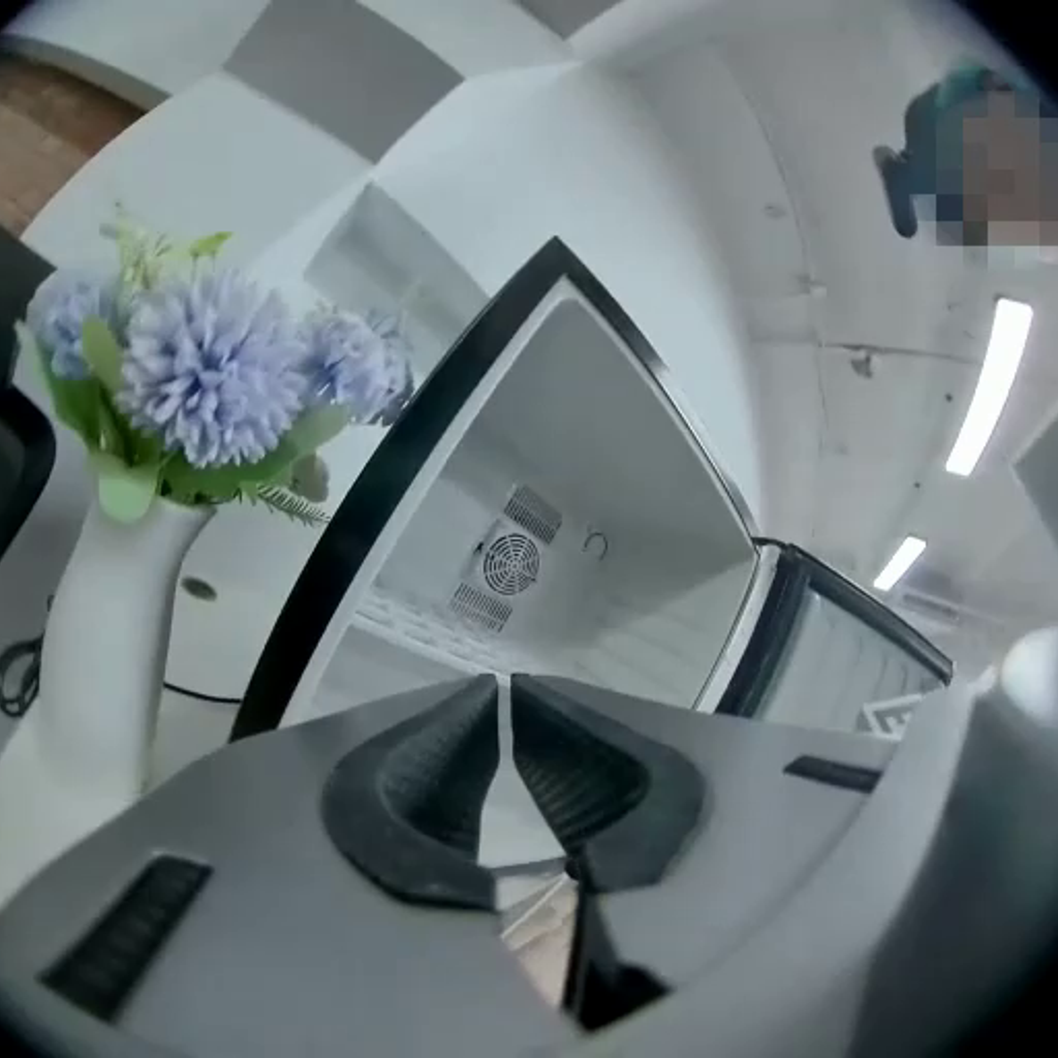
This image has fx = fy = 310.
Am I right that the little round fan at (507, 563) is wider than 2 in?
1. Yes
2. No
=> 1.
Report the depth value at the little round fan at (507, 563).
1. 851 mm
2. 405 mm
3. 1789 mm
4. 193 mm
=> 2.
